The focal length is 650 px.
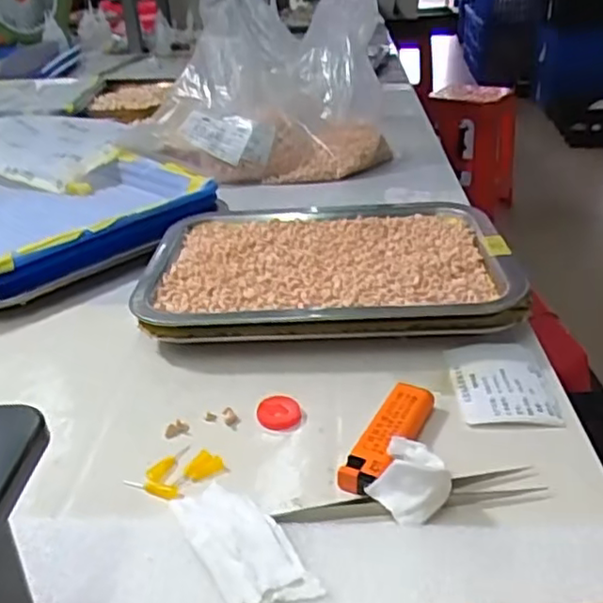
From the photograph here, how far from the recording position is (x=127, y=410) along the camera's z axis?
0.388 m

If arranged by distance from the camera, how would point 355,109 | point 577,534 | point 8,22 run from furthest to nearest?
1. point 8,22
2. point 355,109
3. point 577,534

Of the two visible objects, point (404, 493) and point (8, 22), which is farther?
point (8, 22)

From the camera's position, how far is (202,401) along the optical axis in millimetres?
387

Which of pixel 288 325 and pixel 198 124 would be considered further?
pixel 198 124

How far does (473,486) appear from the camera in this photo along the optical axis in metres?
0.314

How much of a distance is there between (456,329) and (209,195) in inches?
11.34

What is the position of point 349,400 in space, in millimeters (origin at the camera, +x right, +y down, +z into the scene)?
(29, 59, 386)

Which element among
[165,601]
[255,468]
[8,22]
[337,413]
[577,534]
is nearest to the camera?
[165,601]

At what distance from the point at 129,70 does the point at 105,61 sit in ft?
0.626

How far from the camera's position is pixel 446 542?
28.3 centimetres

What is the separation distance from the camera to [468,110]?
2.356 m

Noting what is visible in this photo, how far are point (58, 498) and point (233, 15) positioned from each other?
655 millimetres

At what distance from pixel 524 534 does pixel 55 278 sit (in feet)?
1.236

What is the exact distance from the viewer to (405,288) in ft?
1.434

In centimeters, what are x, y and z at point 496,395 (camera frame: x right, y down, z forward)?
(11.1, 5.4, 37.3)

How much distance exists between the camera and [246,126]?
0.698m

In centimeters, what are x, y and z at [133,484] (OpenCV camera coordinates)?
(-8.6, 9.3, 32.6)

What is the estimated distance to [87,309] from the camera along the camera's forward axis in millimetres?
493

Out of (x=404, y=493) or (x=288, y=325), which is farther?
(x=288, y=325)

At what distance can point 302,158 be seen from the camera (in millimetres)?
714

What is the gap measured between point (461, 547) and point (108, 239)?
370 mm

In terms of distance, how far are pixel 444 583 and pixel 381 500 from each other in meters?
0.049
